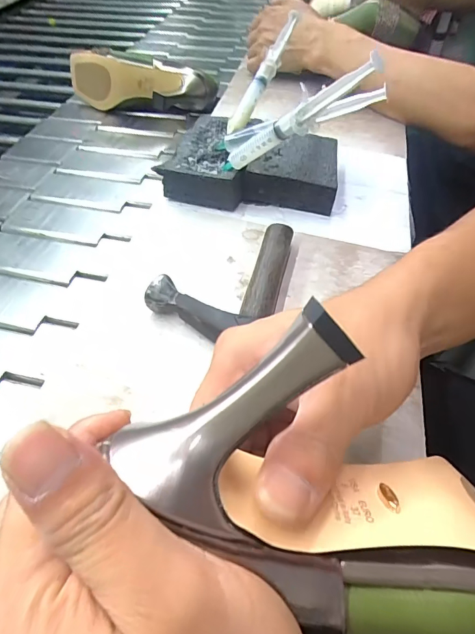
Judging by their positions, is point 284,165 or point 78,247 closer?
point 284,165

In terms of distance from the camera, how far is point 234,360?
0.19 m

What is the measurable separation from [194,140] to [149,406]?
0.955 ft

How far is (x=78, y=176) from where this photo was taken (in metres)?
0.56

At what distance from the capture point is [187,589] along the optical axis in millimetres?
106

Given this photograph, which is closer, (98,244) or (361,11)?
(98,244)

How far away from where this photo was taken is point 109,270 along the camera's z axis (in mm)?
433

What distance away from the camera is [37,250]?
460mm

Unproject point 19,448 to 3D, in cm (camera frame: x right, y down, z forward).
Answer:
(-5.6, 3.4, 10.7)

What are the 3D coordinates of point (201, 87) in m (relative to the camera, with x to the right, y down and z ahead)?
(-0.055, -0.351, 0.636)

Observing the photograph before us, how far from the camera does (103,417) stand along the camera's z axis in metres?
0.16

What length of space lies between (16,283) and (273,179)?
0.919 ft

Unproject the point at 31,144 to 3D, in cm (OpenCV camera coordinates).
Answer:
(-30.6, -25.6, 61.6)

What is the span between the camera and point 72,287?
42.3cm

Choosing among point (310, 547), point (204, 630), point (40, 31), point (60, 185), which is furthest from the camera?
point (40, 31)

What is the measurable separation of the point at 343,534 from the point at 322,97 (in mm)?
289

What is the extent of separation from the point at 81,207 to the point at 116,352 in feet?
0.91

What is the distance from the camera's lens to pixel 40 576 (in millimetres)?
110

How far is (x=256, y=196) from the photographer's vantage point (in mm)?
410

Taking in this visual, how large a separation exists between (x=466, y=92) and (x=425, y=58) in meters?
0.07

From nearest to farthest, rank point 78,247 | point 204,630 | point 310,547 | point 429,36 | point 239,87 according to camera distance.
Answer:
1. point 204,630
2. point 310,547
3. point 78,247
4. point 239,87
5. point 429,36

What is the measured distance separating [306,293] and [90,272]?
23.6cm

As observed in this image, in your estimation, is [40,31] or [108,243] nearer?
[108,243]
